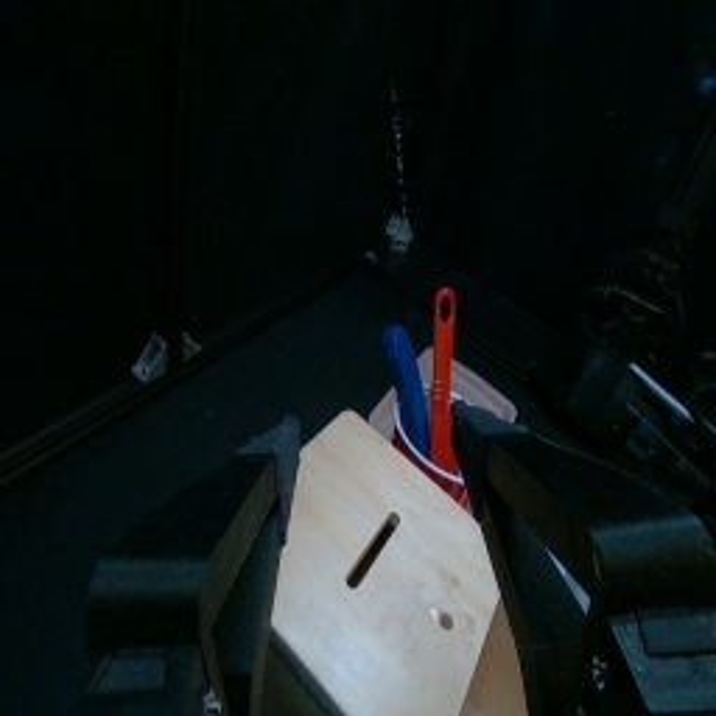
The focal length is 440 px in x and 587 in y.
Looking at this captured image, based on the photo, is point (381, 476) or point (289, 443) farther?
point (381, 476)

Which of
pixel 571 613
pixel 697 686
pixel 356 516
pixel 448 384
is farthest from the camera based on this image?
pixel 448 384

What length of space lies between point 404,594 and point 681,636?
0.214 meters

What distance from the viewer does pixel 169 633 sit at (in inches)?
2.75

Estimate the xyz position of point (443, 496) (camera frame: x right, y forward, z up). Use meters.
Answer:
(0.064, 0.329, -0.077)

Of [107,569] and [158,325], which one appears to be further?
[158,325]

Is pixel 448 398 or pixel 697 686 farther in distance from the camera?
pixel 448 398

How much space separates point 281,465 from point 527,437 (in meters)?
0.066

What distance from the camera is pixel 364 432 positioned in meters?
0.352

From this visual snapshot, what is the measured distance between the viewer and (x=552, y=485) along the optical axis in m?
0.088

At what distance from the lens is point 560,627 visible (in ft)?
0.334

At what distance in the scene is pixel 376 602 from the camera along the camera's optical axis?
10.25 inches

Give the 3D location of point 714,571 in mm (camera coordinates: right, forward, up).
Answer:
(59, 71, -26)

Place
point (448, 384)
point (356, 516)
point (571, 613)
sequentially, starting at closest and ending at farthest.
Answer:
point (571, 613) → point (356, 516) → point (448, 384)

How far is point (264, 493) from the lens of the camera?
0.106 metres

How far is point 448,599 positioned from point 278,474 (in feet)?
0.639

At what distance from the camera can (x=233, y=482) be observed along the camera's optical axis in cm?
9.9

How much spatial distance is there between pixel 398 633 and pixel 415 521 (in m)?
0.068

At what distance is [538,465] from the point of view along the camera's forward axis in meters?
0.096

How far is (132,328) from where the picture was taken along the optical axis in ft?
1.584

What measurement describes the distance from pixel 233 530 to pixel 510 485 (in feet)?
0.207

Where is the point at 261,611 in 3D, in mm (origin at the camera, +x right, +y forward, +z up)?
(-24, 106, -46)
